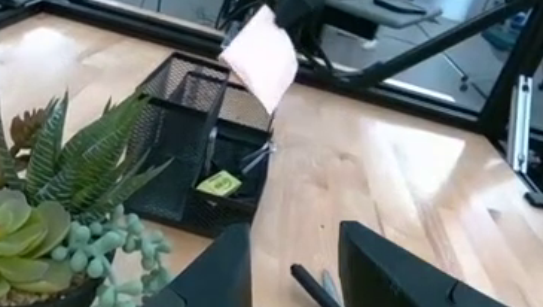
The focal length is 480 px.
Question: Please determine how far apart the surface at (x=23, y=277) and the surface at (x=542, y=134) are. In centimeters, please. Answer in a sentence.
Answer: Measured in 3D, the distance from the surface at (x=23, y=277) to the surface at (x=542, y=134) is 79.9 centimeters.

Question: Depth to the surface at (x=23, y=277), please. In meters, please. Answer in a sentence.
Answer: The camera sees the surface at (x=23, y=277) at a depth of 0.202 meters.

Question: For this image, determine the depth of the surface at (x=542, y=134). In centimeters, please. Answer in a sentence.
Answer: Relative to the camera, the surface at (x=542, y=134) sits at a depth of 78.7 centimeters.

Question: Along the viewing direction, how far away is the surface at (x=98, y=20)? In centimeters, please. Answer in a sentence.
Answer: The surface at (x=98, y=20) sits 71.6 centimeters from the camera.

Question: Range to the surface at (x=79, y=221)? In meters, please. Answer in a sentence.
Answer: Looking through the camera, the surface at (x=79, y=221) is about 0.234 meters away.

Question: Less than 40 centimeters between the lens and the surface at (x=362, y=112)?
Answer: Nope

